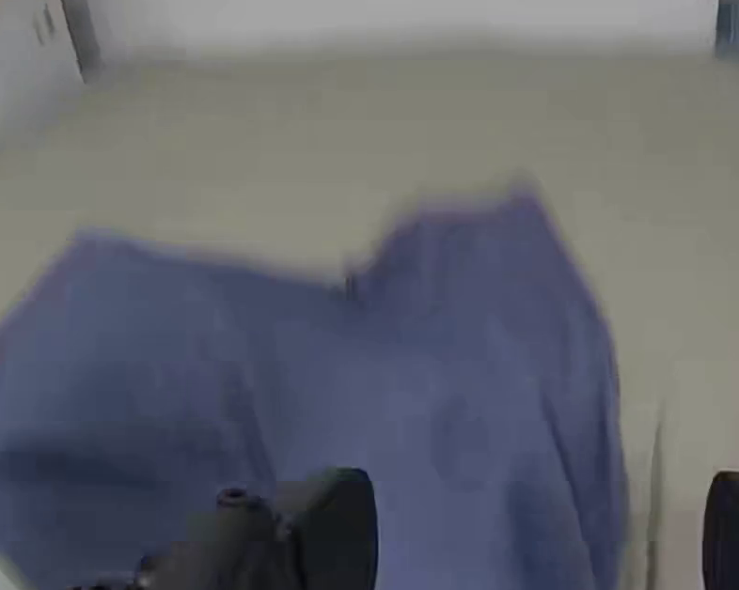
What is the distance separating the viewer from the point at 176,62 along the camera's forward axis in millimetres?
1464

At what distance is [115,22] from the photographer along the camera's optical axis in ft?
5.09

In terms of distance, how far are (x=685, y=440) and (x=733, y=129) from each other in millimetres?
535

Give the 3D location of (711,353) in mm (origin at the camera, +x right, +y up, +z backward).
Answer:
(260, -52, -354)

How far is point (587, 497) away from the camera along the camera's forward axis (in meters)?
0.30

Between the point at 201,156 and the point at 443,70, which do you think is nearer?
the point at 201,156

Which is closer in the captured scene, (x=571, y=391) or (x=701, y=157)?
(x=571, y=391)

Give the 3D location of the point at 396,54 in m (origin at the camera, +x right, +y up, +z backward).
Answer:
(0.037, 0.535, -1.126)

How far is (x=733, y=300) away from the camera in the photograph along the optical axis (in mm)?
383

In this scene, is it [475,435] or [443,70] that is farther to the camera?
[443,70]

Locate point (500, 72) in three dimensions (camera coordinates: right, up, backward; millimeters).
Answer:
(227, 412, -911)

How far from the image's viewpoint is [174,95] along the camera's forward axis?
116.5cm

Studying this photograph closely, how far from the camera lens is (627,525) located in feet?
0.93

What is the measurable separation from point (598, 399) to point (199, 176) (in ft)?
2.11

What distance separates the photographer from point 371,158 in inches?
28.11

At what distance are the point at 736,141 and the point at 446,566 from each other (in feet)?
2.10

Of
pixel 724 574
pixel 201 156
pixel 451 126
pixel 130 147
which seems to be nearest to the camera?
pixel 724 574

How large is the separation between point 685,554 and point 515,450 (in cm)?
12.9

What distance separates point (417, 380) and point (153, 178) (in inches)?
23.84

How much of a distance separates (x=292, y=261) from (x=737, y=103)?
28.07 inches

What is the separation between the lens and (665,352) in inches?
14.53

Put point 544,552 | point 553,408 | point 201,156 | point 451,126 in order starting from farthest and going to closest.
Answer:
1. point 201,156
2. point 451,126
3. point 553,408
4. point 544,552

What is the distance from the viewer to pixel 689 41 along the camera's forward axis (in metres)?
0.91
